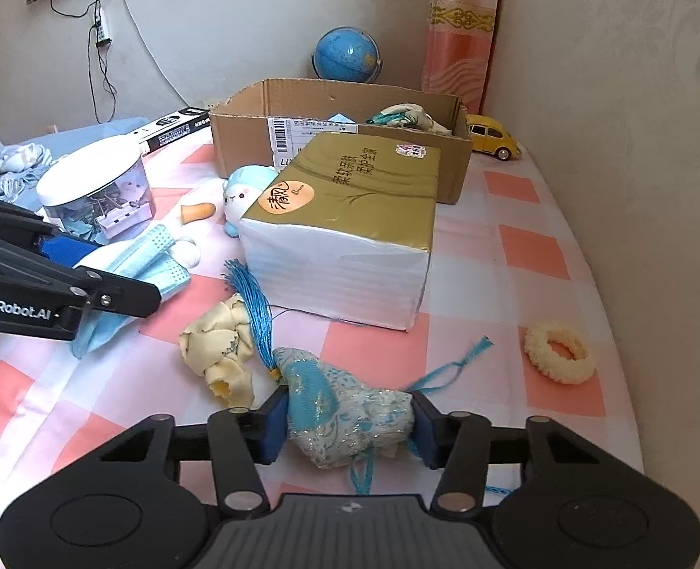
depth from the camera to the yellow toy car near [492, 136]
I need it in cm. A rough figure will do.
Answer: 39cm from the camera.
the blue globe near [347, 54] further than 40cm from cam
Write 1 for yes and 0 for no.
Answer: 1
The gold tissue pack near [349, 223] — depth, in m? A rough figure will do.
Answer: It's roughly 0.17m from the lens.
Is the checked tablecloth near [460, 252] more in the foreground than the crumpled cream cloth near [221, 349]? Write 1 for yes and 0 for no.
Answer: 0
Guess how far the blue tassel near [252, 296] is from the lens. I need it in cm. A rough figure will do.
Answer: About 18cm.
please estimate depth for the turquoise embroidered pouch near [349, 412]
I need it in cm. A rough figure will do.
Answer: The depth is 13cm.
